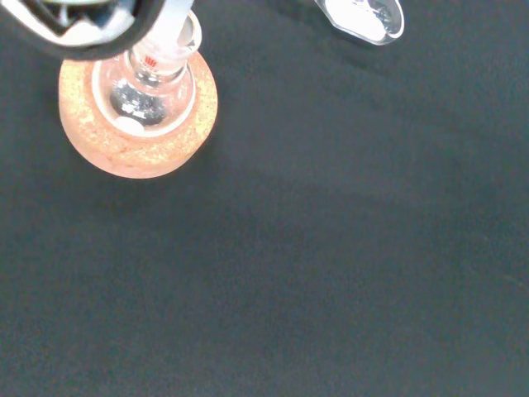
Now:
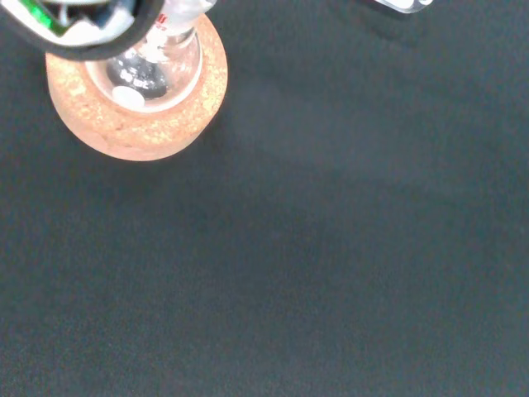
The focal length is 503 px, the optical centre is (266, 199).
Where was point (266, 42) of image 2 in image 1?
[252, 72]
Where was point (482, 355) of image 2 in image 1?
[448, 352]
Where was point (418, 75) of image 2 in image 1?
[390, 100]
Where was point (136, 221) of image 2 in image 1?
[136, 231]
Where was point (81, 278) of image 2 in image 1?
[87, 282]
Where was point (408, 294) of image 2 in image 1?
[381, 296]
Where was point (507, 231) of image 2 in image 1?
[472, 240]
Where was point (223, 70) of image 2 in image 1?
[213, 100]
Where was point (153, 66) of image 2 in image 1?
[151, 98]
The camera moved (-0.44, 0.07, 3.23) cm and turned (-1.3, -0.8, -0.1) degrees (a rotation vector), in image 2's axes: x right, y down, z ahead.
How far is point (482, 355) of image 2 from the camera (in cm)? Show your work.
Same point in image 1: (448, 352)
Lens distortion: small
Without the rotation = (448, 352) rotated by (1.3, 0.8, 0.1) degrees = (454, 341)
Disparity in x = 454 - 482 = -28 px
Pixels from centre = 454 - 266 = 188 px
Depth = (focal length × move right - pixels from centre × move ahead) / disparity = (503 × (-0.44) - 188 × 3.23) / (-28) = (-221.32 - 607.24) / (-28) = -828.56 / (-28) = 29.6 cm
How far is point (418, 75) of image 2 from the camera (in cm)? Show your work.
Same point in image 1: (390, 100)
Lens distortion: small
Without the rotation = (390, 100) rotated by (1.3, 0.8, 0.1) degrees = (398, 88)
Disparity in x = 398 - 418 = -20 px
Pixels from centre = 398 - 266 = 132 px
Depth = (focal length × move right - pixels from centre × move ahead) / disparity = (503 × (-0.44) - 132 × 3.23) / (-20) = (-221.32 - 426.36) / (-20) = -647.68 / (-20) = 32.4 cm
